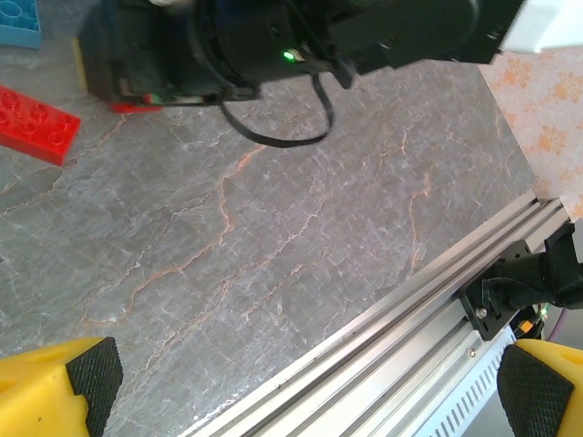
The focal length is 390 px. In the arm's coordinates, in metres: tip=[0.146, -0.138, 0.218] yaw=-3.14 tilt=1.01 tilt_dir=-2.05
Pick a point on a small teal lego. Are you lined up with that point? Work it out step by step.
Small teal lego: pixel (15, 26)
Where the gripper would land if it went straight down: (121, 367)
Error right in the image ≈ -0.110 m
Error up in the image ≈ 0.221 m
Image right, in the arm's axes = (cos(yaw), sin(yaw)) = (cos(-3.14), sin(-3.14)) = (-1.000, -0.002)
Image up, in the arm's axes = (-sin(yaw), cos(yaw)) = (0.002, -1.000)
Move = error right × image right + error up × image up = -0.110 × (-1.000, -0.002) + 0.221 × (0.002, -1.000) = (0.110, -0.221) m
Target = tip + move = (0.146, -0.138) + (0.110, -0.221) = (0.256, -0.359) m
Distance to move = √(0.110² + (-0.221)²) = 0.247 m
Lined up (within 0.02 m)? 0.247 ≥ 0.02, so no
